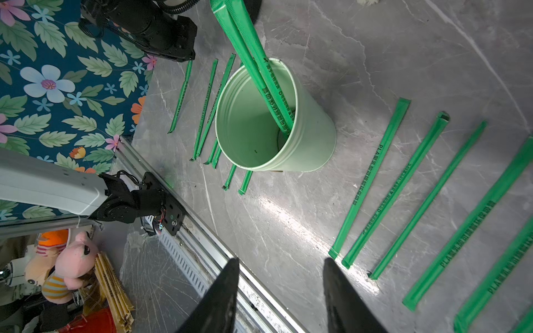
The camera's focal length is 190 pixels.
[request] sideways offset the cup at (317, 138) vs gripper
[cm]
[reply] About 5 cm right.
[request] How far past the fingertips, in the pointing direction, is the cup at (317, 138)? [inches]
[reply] About 6 in, forward only.
